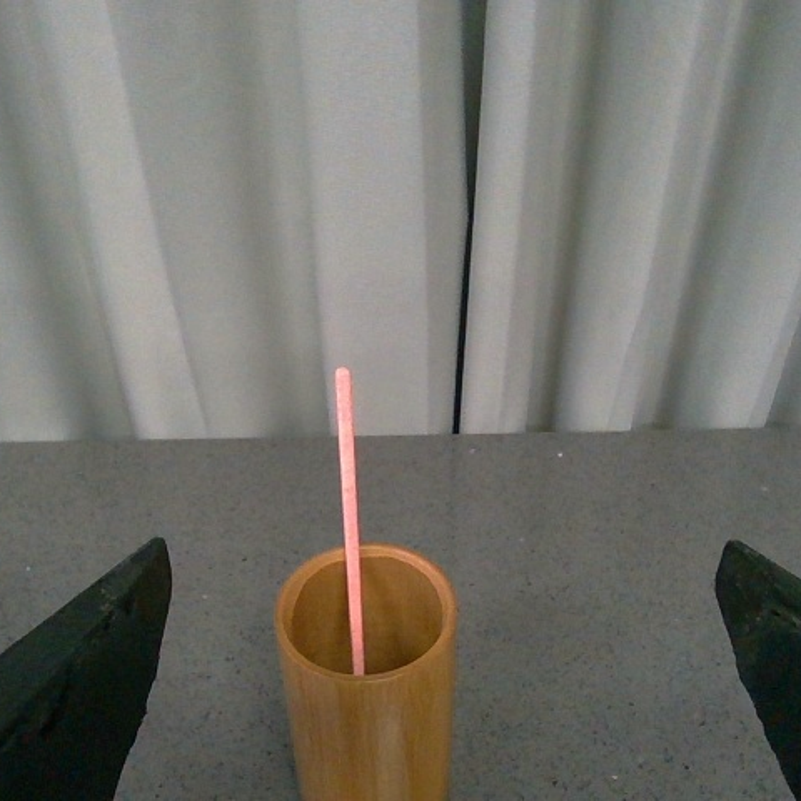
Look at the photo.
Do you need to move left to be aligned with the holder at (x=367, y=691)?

Yes.

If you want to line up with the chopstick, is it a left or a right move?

Left.

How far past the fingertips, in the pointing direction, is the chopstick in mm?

168 millimeters.

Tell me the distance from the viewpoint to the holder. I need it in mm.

261 millimeters.

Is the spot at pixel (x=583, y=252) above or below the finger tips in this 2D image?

Above.

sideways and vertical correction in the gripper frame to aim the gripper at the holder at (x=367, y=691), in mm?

Left: 12 millimeters, down: 158 millimeters.

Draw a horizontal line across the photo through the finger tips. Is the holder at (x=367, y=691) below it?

Yes.

